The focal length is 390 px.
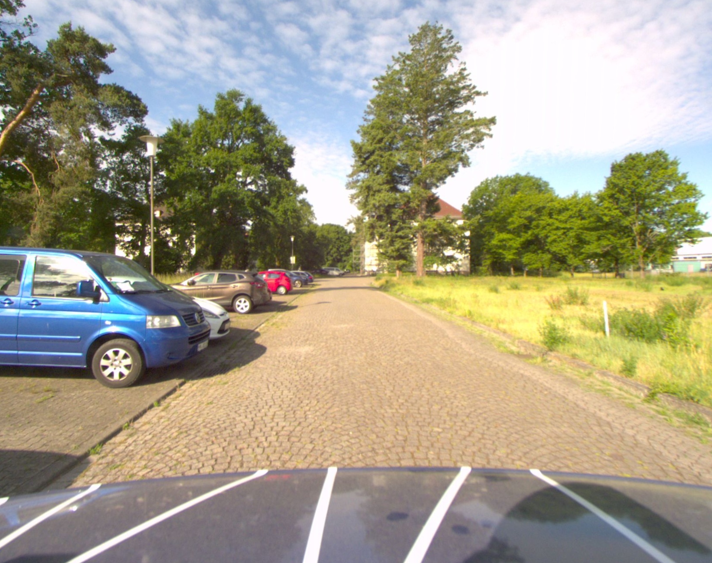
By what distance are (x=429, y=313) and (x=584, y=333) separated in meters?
6.65

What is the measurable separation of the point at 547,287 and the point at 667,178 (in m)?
16.3

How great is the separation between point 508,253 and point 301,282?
29103 millimetres

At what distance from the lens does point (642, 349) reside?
23.0 feet

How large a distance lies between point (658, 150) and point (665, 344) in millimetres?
37675

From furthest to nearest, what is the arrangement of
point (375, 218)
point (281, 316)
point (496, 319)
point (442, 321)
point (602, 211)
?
point (375, 218) → point (602, 211) → point (281, 316) → point (442, 321) → point (496, 319)

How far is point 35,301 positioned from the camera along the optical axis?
5308 millimetres

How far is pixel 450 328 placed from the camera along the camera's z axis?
11.6m

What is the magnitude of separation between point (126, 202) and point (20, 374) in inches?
1474

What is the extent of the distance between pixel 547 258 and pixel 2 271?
52229 mm

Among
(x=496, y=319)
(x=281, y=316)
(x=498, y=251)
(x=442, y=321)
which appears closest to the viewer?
(x=496, y=319)

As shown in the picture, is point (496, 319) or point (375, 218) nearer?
point (496, 319)

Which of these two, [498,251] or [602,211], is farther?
[498,251]

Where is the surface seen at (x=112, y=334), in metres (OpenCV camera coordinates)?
(-3.27, 0.70, 5.12)

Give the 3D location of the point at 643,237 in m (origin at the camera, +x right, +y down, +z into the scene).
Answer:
(25.54, -3.96, 36.65)

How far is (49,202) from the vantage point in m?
27.5

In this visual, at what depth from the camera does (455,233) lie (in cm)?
4306

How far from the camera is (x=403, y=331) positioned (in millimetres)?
10679

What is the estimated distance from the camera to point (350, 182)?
50.2 meters

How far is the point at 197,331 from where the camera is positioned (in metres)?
6.08

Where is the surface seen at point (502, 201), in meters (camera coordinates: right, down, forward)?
(23.25, -12.80, 64.30)

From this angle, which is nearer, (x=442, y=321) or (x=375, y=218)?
(x=442, y=321)

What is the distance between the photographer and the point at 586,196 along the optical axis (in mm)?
46131
